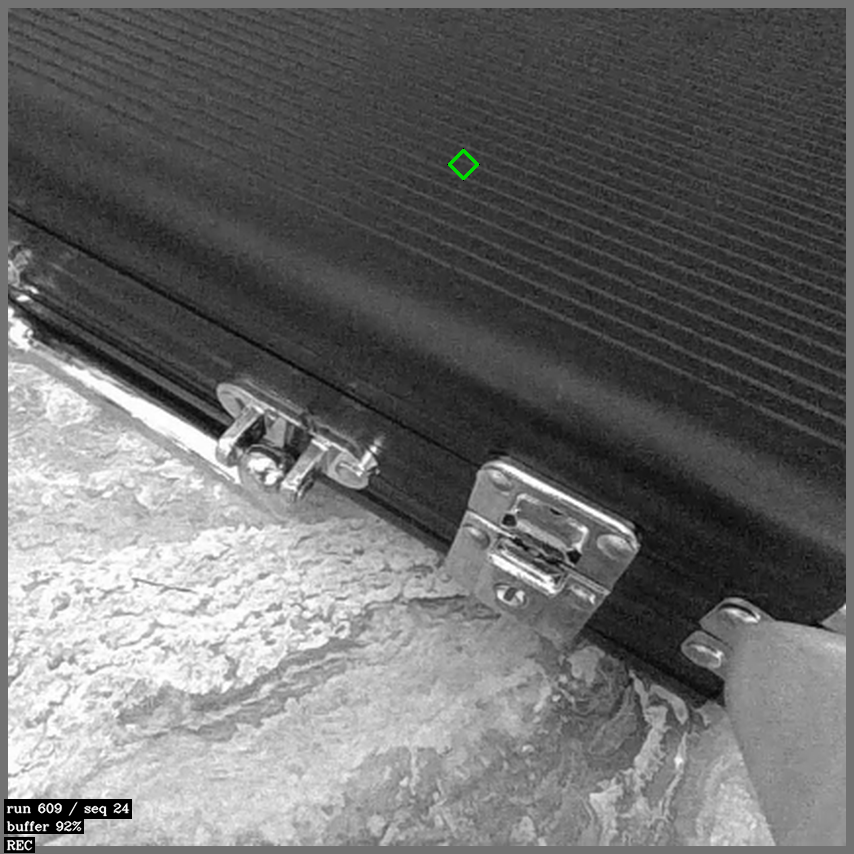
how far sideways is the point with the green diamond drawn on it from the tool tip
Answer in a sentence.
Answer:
That's 2.2 cm to the right.
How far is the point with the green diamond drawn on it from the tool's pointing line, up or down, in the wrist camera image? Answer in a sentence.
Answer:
Move 4.5 cm up.
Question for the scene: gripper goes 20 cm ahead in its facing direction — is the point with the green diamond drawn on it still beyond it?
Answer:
No.
